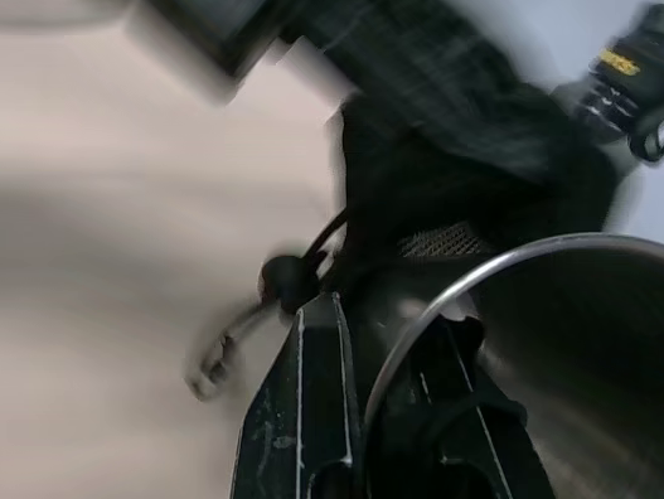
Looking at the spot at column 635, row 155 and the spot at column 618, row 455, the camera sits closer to the spot at column 618, row 455.
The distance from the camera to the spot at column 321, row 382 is 66 millimetres.
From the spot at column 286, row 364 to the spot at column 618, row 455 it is 67 millimetres.
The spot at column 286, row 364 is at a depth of 70 millimetres.
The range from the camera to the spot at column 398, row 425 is 66 millimetres.
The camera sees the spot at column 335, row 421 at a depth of 61 millimetres.
